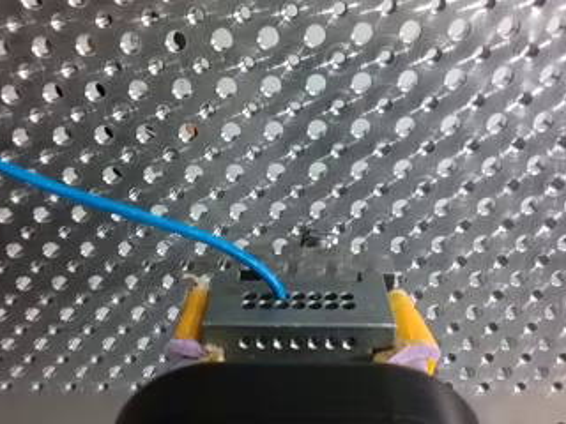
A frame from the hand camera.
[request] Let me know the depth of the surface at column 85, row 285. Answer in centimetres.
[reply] 28.8
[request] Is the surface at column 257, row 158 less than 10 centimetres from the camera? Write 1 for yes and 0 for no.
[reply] 0
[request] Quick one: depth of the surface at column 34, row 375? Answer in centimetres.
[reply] 31.6
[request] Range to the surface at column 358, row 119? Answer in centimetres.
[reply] 24.2
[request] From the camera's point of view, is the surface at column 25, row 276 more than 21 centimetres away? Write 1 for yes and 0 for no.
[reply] 1
